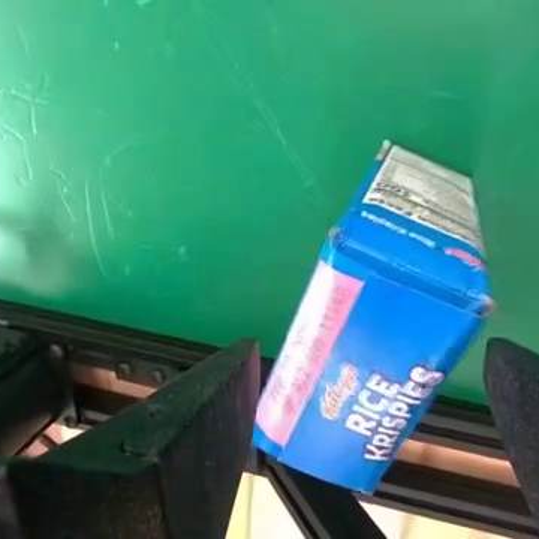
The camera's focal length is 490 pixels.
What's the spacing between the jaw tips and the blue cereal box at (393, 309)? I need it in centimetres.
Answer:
approximately 1.6 cm
